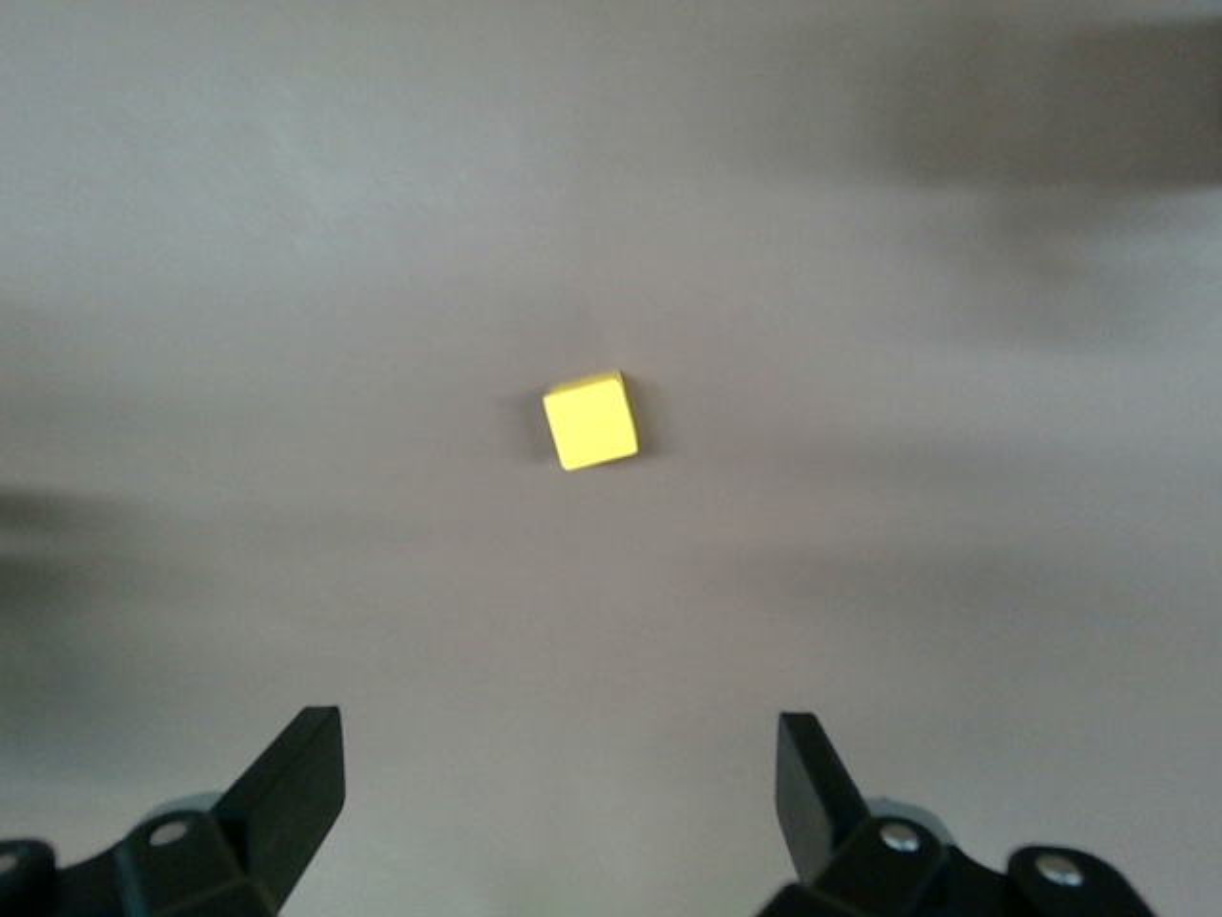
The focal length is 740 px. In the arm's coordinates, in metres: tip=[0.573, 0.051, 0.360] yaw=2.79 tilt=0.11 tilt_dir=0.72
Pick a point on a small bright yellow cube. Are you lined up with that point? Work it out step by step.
Small bright yellow cube: pixel (592, 425)
Spot straight below the gripper: (619, 452)
Error right in the image: about -0.016 m
Error up in the image: about 0.018 m
Image right, in the arm's axes = (cos(yaw), sin(yaw)) = (cos(2.79), sin(2.79)) = (-0.939, 0.344)
Image up, in the arm's axes = (-sin(yaw), cos(yaw)) = (-0.344, -0.939)
Move = error right * image right + error up * image up = -0.016 * (-0.939, 0.344) + 0.018 * (-0.344, -0.939) = (0.009, -0.022) m
Target = tip + move = (0.573, 0.051) + (0.009, -0.022) = (0.582, 0.029) m
Distance to move = sqrt(0.009^2 + (-0.022)^2) = 0.024 m
Lined up (within 0.02 m)? 0.024 >= 0.02, so no
